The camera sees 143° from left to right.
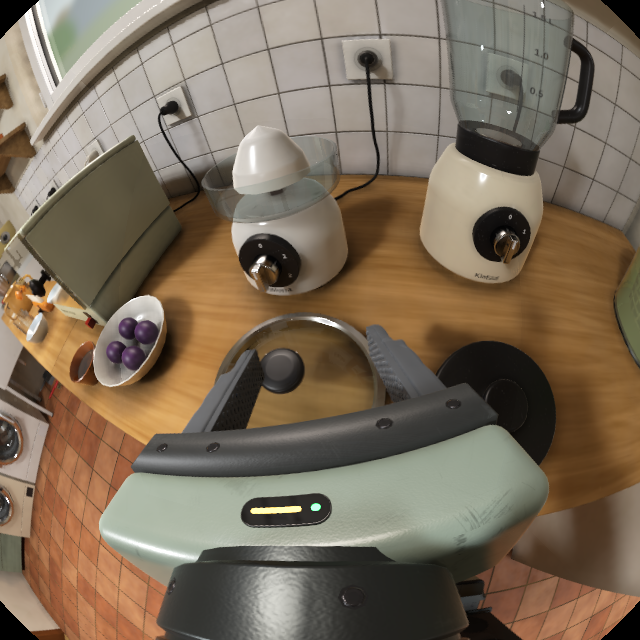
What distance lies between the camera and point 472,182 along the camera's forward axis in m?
0.208

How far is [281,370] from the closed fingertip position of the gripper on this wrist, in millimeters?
38

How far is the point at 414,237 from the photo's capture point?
1.176 feet

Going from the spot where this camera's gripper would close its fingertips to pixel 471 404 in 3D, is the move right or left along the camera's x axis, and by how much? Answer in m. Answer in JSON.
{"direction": "right", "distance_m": 0.047}

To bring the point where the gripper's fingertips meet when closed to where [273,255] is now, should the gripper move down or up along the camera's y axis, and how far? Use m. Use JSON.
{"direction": "up", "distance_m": 0.092}

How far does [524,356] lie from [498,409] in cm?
7.9

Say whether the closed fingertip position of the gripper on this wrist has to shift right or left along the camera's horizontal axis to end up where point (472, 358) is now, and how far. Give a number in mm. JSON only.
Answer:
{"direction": "right", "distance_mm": 152}

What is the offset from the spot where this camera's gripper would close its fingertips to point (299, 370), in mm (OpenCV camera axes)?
(-12, 17, 20)

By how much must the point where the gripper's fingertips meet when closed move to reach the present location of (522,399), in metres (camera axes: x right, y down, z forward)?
(0.185, 0.047, -0.013)

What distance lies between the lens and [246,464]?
0.058 meters

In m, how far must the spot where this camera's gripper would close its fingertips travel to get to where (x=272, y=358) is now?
0.046

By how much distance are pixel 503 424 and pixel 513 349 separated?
0.088 meters

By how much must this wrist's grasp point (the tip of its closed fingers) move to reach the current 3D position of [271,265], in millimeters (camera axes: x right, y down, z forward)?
(-45, -80, 72)

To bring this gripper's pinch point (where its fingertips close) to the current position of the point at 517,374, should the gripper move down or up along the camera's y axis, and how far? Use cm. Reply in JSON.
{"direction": "down", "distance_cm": 3.0}

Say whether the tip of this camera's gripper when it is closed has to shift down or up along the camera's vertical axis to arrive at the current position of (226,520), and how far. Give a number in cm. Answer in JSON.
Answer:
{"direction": "down", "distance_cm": 1.8}

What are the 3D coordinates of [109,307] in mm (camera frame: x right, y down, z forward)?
(-357, -21, 333)

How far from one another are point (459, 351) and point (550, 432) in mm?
131

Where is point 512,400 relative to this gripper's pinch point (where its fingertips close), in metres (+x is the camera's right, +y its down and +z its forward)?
(0.173, 0.047, -0.011)

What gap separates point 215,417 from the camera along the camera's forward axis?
10.2 centimetres

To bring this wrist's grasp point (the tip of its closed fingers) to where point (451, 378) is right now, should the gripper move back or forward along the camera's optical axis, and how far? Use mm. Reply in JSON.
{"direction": "forward", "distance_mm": 26}
